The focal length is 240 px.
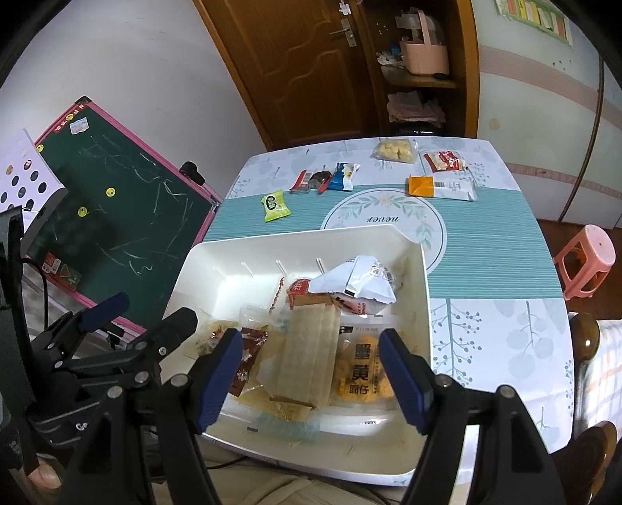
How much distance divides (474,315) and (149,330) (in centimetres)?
32.3

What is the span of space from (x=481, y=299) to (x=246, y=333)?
11.58 inches

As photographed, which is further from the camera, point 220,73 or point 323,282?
point 220,73

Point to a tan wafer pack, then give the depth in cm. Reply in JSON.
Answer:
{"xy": [310, 352], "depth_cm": 22.7}

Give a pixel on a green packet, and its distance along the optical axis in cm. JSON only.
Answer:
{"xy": [274, 204], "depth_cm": 44.2}

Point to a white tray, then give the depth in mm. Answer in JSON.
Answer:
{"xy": [215, 273], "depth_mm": 366}

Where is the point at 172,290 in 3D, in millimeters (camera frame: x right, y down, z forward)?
(-397, 102, 601)

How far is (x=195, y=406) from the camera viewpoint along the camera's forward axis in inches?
2.35

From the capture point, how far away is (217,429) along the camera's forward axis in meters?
0.196

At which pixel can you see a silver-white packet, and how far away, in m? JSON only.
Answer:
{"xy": [357, 281], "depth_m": 0.232}

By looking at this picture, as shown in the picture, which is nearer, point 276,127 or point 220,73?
point 220,73

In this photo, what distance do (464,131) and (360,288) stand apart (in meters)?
0.911

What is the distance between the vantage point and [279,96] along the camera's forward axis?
1.345 meters

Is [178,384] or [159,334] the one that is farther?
[159,334]

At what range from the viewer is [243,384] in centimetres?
21.3

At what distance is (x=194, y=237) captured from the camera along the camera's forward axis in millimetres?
693

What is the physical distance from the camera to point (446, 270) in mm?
288

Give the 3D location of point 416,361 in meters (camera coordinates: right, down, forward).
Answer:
(0.042, 0.042, 0.081)

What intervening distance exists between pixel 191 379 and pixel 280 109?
67.37 inches

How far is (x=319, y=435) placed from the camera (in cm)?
20.8

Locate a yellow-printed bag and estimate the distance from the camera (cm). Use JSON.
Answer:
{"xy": [363, 371], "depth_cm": 20.7}

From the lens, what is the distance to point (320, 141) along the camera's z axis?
1610 mm
